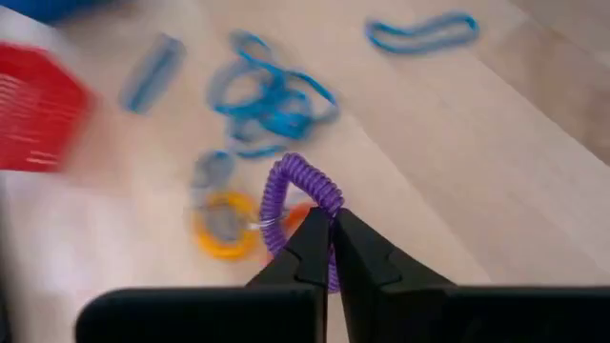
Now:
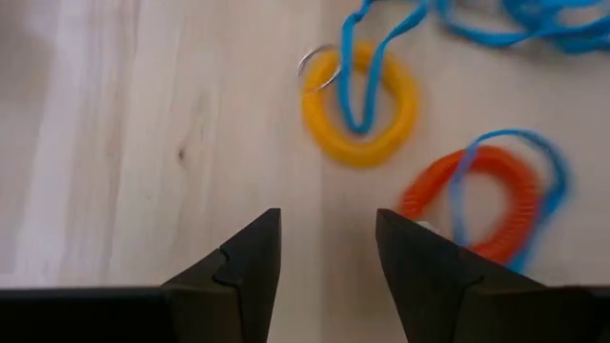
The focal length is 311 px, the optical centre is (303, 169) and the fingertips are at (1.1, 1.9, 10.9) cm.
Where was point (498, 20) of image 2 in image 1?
[267, 138]
